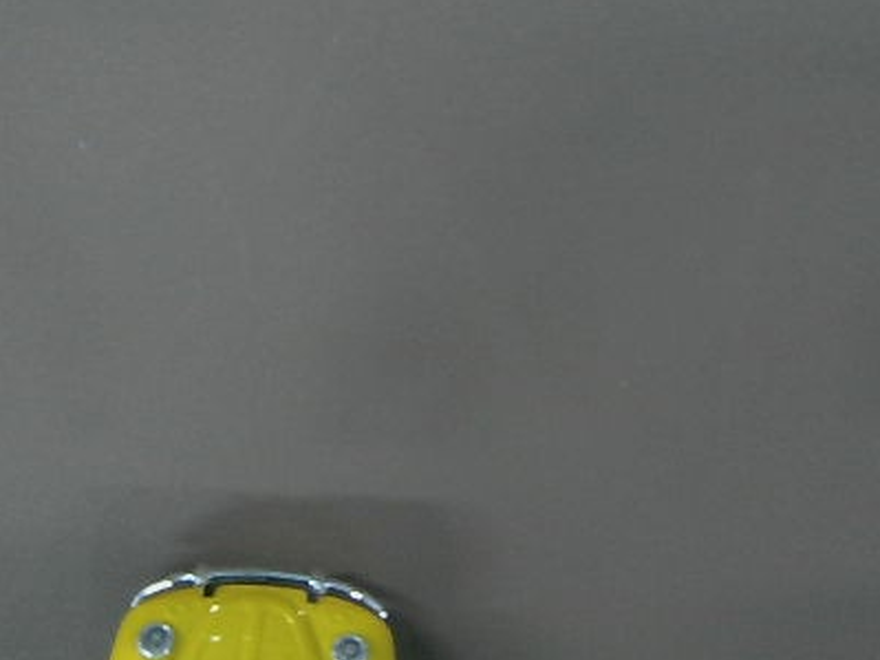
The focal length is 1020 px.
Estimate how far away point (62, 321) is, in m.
0.19
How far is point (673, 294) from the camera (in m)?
0.20
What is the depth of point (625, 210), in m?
0.19
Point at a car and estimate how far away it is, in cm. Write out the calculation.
Location: (245, 641)
Endpoints: (115, 641), (391, 641)
Apparent size = 391 - 115 = 276 px
True size ≈ 4.8 cm
Distance from the camera = focal length × true size / apparent size = 1020 × 4.8 / 276 = 17.7 cm
